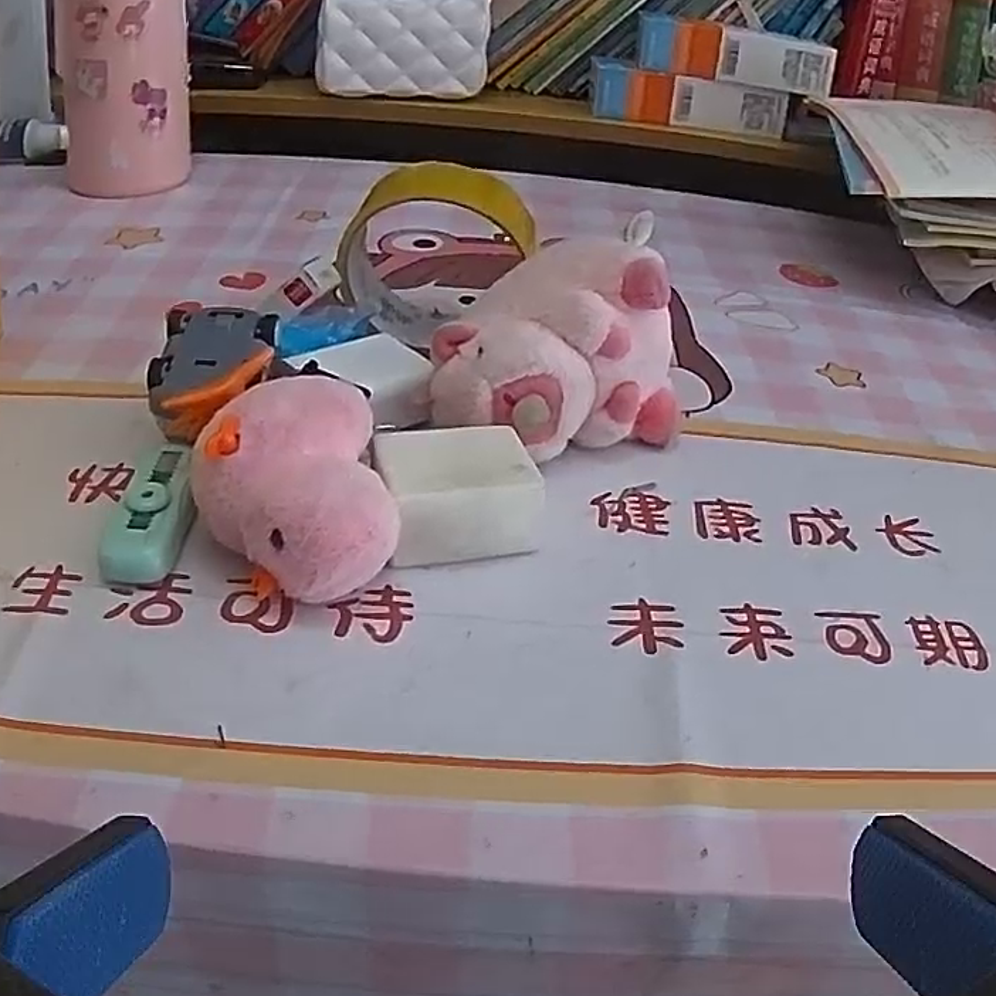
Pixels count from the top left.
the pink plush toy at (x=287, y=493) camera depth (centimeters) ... 32
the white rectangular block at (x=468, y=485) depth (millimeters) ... 351
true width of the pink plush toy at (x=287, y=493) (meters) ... 0.06
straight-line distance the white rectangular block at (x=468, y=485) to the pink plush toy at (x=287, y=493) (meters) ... 0.06
